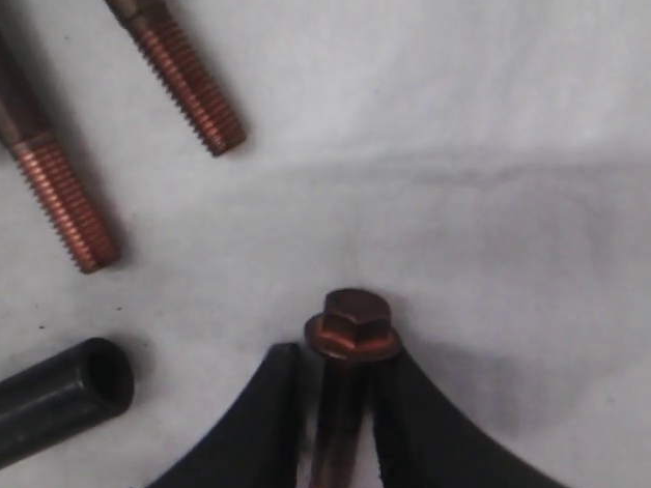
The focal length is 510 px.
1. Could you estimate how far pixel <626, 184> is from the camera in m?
0.106 m.
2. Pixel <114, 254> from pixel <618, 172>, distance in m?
0.106 m.
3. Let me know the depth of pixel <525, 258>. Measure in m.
0.111 m.
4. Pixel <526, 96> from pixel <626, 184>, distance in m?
0.029 m.
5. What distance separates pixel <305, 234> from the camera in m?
0.109 m.
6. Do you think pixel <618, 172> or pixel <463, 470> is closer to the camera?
Pixel <463, 470>.
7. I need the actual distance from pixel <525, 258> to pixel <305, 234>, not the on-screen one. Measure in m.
0.048 m.
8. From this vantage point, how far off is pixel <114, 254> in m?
0.107 m.
